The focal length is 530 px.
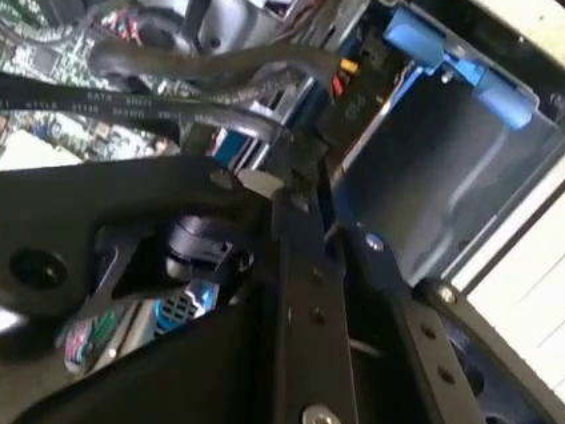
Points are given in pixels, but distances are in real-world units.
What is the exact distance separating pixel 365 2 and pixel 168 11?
0.15 meters

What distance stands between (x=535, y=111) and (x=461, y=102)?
0.08 metres

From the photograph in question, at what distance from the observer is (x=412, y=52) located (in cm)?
14.0

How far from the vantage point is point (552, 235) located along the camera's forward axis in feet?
1.12

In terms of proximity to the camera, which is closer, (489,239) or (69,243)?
(69,243)

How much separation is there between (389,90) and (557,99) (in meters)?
0.05

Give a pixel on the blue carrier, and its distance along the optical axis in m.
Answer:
(460, 72), 0.166 m

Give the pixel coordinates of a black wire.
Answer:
[101,94]

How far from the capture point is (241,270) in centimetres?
11.0

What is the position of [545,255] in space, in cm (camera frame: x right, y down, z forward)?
(17.4, 2.9, 34.8)

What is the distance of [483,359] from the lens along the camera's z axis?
9.9 centimetres

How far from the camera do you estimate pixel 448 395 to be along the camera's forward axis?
77 millimetres

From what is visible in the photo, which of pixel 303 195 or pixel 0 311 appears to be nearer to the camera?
pixel 0 311

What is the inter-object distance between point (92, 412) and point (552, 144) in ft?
0.46

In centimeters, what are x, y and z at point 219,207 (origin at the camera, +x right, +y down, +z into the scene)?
(-1.2, -0.1, 10.3)

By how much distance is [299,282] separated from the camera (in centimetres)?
9.0

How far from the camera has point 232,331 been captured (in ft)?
0.28

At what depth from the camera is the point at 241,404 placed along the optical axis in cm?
7.2

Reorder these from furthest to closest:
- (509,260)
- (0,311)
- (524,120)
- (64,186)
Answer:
1. (509,260)
2. (524,120)
3. (64,186)
4. (0,311)
